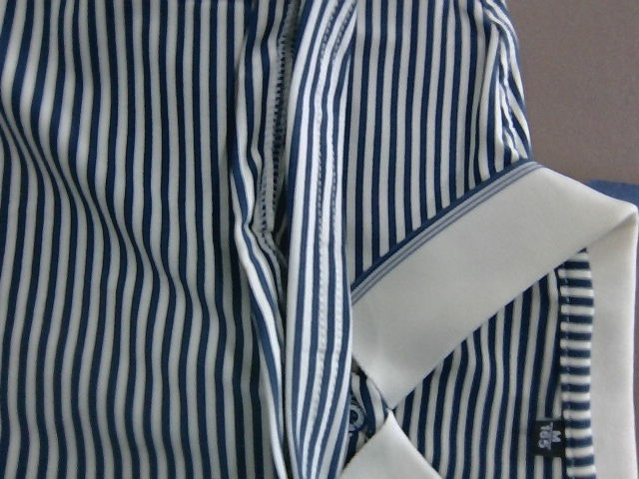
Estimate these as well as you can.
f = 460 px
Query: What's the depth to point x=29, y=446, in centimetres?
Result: about 15.6 cm
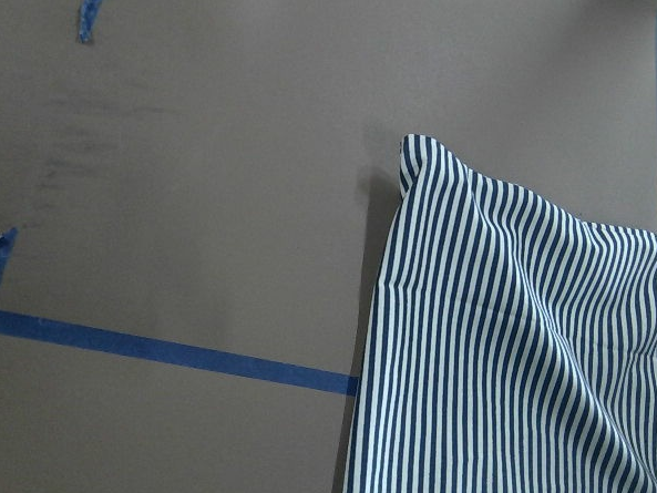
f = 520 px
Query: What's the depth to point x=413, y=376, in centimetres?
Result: about 27.5 cm
